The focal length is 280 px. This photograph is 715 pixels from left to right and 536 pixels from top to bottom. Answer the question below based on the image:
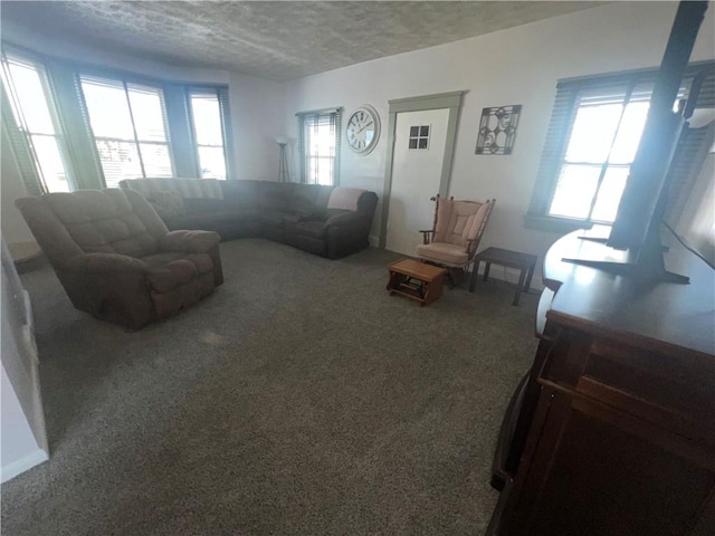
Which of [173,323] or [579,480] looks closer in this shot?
[579,480]

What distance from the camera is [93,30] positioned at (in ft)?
10.8

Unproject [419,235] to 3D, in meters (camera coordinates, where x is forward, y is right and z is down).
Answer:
(4.05, 0.91, -0.48)

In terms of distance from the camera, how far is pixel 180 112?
472 centimetres

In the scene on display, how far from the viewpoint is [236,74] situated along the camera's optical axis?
15.5 ft

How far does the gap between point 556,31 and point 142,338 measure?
14.6 ft

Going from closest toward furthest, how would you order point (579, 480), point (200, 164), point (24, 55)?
point (579, 480), point (24, 55), point (200, 164)

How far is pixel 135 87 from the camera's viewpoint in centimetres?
430

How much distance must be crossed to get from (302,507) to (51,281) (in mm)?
3463

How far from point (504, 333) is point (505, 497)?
57.6 inches

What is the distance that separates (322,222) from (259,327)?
7.12ft

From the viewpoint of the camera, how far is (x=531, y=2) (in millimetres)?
2354

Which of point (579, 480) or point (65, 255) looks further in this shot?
point (65, 255)

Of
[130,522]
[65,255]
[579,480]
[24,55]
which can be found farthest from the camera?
[24,55]

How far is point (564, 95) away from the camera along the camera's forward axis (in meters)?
2.65

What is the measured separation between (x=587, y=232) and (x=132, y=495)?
282 cm

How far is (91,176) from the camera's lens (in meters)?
3.99

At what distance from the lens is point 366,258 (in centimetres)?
405

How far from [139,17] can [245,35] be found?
40.9 inches

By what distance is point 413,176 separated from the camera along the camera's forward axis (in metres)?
3.89

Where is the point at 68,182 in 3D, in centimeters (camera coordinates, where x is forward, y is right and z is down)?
(382, -398, -118)

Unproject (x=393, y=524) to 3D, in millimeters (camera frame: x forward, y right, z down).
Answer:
(1073, 140, 991)

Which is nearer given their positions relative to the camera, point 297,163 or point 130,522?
point 130,522
